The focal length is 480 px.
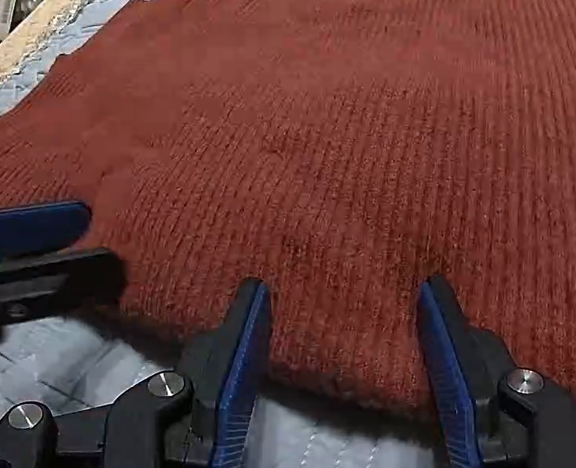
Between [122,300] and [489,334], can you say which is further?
[122,300]

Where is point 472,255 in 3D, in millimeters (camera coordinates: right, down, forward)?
(47, 6, 118)

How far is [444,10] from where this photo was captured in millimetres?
190

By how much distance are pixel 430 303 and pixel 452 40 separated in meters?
0.118

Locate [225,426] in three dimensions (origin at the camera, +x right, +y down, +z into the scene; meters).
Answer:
(-0.011, 0.033, 0.078)

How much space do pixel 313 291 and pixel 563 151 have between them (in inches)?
3.22

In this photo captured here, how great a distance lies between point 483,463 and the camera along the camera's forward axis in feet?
0.217

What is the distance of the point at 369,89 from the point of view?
161 millimetres

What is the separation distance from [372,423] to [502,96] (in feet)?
0.353

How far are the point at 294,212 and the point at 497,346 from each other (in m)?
0.069

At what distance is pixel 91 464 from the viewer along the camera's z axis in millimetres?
73

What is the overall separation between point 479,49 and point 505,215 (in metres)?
0.081

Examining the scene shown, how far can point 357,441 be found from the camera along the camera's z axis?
0.383 feet

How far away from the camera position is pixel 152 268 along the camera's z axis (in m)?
0.145

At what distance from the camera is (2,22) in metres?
0.466

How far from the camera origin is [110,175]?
0.177 m

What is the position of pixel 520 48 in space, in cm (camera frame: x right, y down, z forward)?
(8.6, -6.8, 15.5)

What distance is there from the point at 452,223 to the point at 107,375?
0.400ft

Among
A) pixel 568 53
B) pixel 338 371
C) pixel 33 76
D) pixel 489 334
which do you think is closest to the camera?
pixel 489 334

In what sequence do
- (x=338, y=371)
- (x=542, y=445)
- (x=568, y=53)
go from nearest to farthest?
(x=542, y=445) < (x=338, y=371) < (x=568, y=53)

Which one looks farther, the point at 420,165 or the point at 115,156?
the point at 115,156

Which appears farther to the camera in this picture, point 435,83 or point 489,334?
point 435,83

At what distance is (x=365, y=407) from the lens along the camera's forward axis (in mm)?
120
